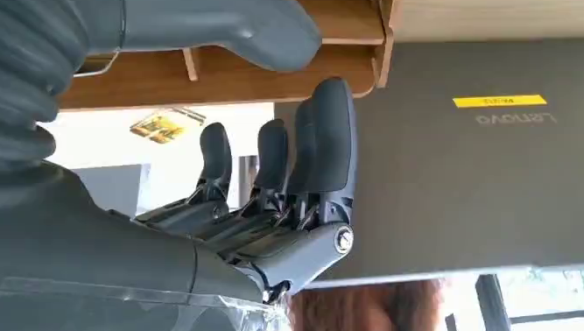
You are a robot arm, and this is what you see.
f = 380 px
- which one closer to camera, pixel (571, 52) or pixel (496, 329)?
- Pixel (571, 52)
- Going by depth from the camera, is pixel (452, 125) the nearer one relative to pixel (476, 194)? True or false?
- False
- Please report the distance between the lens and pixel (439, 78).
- 12.3 inches
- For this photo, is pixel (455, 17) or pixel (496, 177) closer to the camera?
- Pixel (496, 177)
